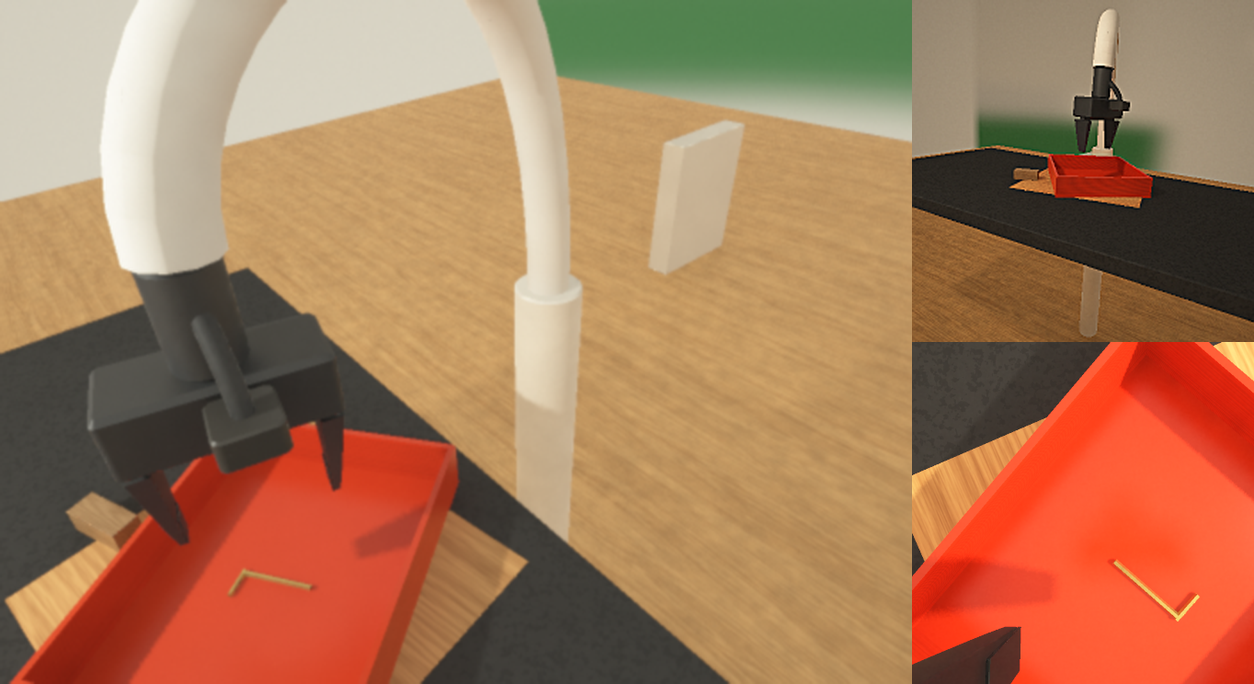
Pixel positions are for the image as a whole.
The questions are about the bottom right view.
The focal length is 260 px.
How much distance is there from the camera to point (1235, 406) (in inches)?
5.93

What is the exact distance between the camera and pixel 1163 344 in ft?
0.517

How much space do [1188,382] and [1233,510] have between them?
0.312 feet

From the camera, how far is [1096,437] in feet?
0.619

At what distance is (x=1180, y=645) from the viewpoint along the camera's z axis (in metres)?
0.180

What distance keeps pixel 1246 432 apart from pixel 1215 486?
0.042 metres

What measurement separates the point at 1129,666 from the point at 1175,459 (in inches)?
6.08

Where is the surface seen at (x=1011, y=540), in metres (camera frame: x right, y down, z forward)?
(-0.050, 0.020, 0.199)

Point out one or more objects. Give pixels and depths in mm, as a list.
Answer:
- tray (1183, 524): 179 mm
- hex key (1155, 596): 179 mm

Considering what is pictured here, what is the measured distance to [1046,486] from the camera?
7.66 inches

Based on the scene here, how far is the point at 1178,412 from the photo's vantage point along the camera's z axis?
0.179m

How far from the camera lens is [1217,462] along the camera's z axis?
175mm

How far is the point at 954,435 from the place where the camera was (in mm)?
209

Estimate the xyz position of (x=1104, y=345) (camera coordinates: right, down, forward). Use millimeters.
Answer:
(17, -123, 190)
